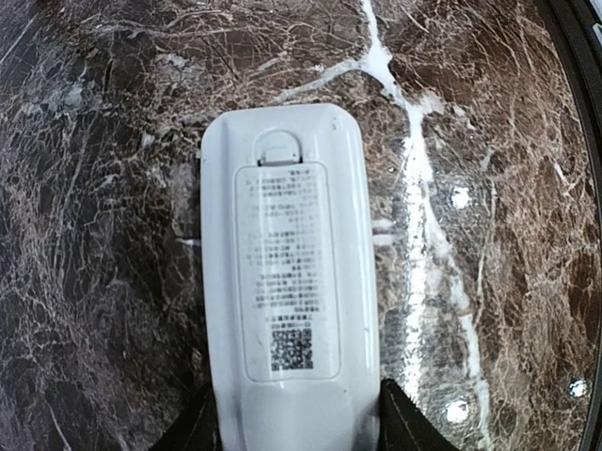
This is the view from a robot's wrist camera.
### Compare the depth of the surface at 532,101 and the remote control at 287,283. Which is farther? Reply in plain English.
The surface at 532,101 is the more distant one.

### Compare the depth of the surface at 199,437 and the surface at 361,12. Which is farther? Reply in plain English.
The surface at 361,12 is the more distant one.

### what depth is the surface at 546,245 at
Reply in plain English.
10.2 cm or so.

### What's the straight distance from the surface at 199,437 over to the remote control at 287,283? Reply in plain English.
I'd say 4.7 cm.

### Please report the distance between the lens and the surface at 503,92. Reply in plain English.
11.3 cm.

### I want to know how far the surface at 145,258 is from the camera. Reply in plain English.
Close to 10.3 cm.

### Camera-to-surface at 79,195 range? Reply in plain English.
Maybe 10.7 cm.

